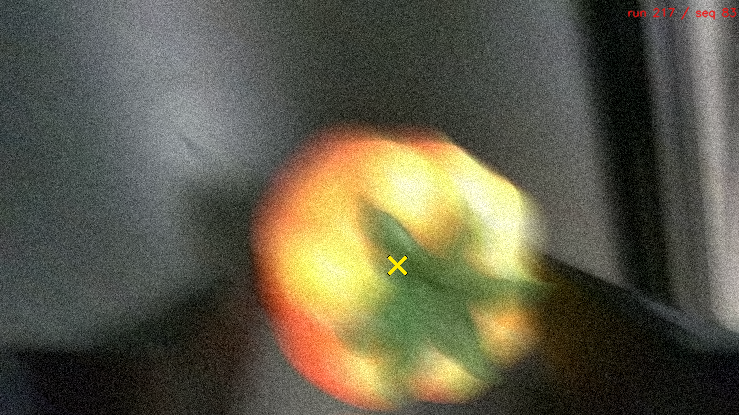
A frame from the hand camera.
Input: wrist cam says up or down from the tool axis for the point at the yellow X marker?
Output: Up
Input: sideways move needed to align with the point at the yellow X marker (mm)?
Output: Left: 4 millimeters
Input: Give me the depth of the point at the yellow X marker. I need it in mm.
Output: 87 millimeters
